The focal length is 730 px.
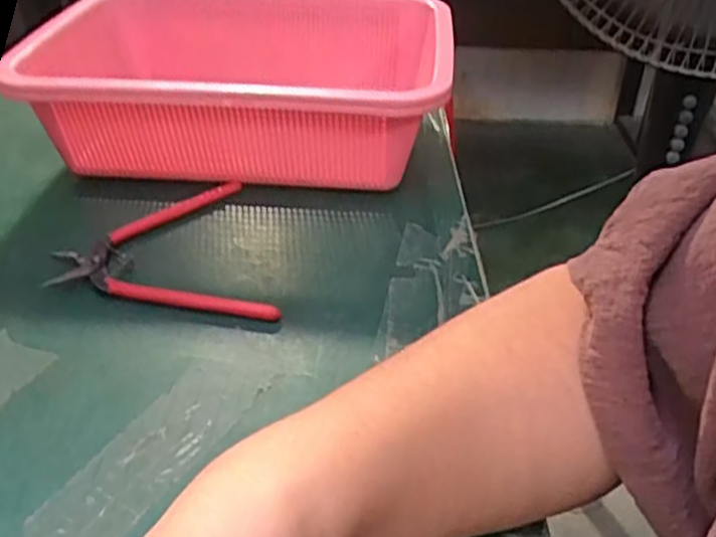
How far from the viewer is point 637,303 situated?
0.264 m

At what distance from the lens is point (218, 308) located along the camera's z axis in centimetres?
40.6

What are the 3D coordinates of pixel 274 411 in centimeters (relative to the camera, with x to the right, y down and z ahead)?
(-4.1, 7.0, 35.4)

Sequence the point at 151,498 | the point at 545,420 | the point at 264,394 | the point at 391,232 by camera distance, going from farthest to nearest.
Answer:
the point at 391,232
the point at 264,394
the point at 151,498
the point at 545,420

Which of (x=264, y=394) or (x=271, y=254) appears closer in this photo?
(x=264, y=394)

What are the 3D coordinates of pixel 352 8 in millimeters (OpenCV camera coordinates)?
(-4, -205, 573)

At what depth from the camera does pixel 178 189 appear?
0.508 meters

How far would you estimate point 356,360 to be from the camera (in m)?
0.385

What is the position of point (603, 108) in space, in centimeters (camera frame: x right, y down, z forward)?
(89.9, -58.6, 266.0)

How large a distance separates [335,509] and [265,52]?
503 mm

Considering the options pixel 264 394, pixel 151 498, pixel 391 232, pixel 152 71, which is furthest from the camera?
pixel 152 71

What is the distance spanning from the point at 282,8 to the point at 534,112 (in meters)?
1.921

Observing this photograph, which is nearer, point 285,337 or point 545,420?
point 545,420

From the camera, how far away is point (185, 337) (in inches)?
15.48

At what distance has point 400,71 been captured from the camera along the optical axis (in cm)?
58.3

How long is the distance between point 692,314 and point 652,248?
0.091 ft

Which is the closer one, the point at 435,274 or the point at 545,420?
the point at 545,420

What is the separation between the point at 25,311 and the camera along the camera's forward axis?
408 mm

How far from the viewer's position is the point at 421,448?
0.802ft

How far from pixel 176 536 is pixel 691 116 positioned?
82.7cm

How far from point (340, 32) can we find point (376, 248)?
0.751ft

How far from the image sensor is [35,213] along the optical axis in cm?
48.7

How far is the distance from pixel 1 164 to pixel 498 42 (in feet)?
5.998
